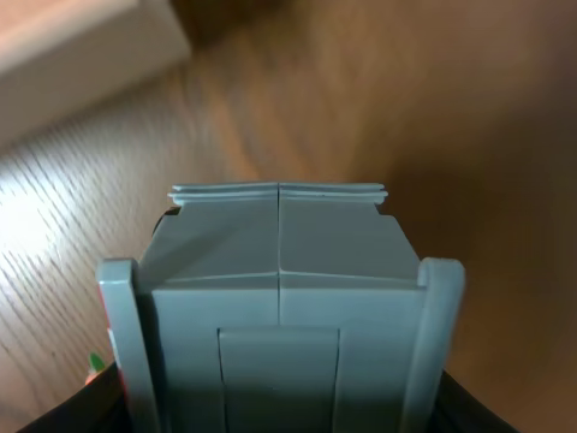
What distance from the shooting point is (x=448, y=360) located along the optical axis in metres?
0.256

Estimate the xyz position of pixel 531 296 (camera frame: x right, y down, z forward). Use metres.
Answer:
(0.154, 0.051, 0.252)

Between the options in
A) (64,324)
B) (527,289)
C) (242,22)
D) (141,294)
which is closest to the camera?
(141,294)

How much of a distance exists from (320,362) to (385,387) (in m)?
0.013

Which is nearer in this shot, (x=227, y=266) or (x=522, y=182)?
(x=227, y=266)

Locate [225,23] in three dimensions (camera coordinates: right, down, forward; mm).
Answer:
(-33, -101, 203)

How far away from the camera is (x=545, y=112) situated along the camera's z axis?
227mm

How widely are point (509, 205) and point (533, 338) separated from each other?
9.3 centimetres

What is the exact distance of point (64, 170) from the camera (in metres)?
0.212

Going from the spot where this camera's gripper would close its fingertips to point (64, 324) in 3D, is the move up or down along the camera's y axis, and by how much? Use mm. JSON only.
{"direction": "down", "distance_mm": 31}

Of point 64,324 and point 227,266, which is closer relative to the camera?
point 227,266

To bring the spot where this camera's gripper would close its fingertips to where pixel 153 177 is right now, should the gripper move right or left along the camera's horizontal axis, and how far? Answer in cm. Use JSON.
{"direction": "left", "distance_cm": 7.2}

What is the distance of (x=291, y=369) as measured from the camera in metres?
0.069

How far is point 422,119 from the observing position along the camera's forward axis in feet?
0.728

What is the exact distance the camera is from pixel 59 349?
0.233 m

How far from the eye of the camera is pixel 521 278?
24.8 cm

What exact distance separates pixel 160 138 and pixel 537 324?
10.28 inches

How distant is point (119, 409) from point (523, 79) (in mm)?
249

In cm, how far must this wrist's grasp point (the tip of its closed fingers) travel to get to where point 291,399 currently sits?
2.3

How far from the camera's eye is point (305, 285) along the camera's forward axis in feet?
0.209

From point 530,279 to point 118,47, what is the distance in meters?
0.277

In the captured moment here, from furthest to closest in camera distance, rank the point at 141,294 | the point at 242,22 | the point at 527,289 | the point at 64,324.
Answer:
1. the point at 527,289
2. the point at 64,324
3. the point at 242,22
4. the point at 141,294

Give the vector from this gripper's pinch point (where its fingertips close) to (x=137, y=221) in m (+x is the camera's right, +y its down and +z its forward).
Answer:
(-0.083, -0.031, 0.126)

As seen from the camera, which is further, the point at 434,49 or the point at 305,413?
the point at 434,49

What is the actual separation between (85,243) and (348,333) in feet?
0.659

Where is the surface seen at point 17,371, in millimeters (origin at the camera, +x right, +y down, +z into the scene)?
(-168, 96, 234)

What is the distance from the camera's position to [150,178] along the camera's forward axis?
0.709 feet
